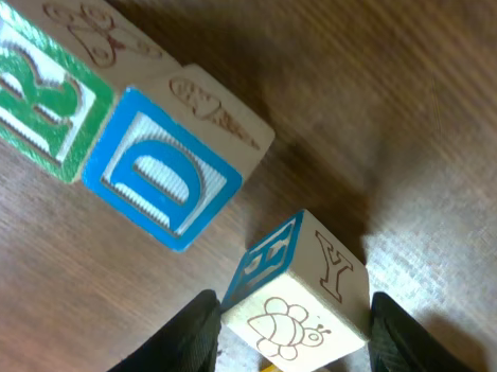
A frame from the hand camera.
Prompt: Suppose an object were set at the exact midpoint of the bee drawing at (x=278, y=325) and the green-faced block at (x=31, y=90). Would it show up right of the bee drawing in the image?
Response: No

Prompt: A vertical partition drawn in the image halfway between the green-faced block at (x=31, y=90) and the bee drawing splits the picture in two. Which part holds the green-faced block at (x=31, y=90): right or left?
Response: Left

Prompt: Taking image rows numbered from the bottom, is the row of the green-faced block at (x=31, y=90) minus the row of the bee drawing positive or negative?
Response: Positive

